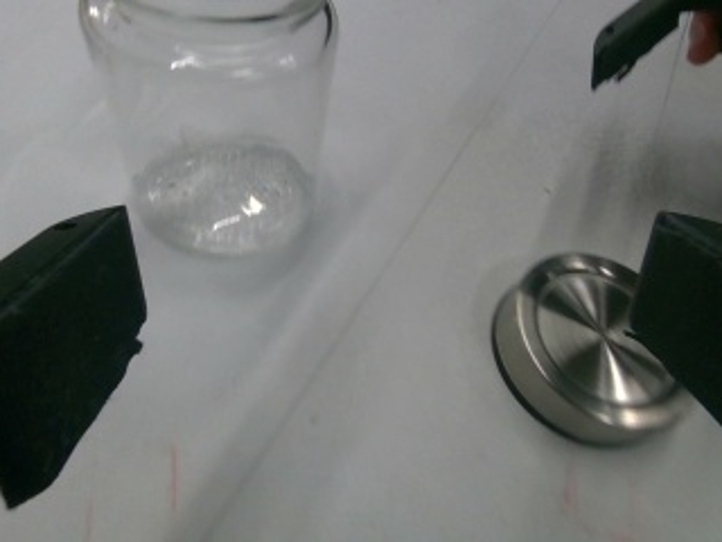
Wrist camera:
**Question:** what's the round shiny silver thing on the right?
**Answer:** A metal lid

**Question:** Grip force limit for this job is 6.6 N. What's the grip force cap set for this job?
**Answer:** The grip force limit is 6.6 N.

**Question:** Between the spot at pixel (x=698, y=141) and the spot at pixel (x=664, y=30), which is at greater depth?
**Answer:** The spot at pixel (x=698, y=141) is the more distant one.

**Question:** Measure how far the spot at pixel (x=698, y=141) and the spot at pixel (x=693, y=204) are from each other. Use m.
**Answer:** I'd say 0.066 meters.

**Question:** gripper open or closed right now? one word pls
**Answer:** Open

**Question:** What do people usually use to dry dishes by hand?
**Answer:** A dish towel

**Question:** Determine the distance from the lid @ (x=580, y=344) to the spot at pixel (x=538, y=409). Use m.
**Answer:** Roughly 0.028 meters in a straight line.

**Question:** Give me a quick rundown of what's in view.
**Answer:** A clear glass jar stands on a whitish surface, with a round brushed-metal lid lying to its right. Two dark gripper fingers come in from the left and right edges. Another dark tool tip and part of a hand show at the top right.

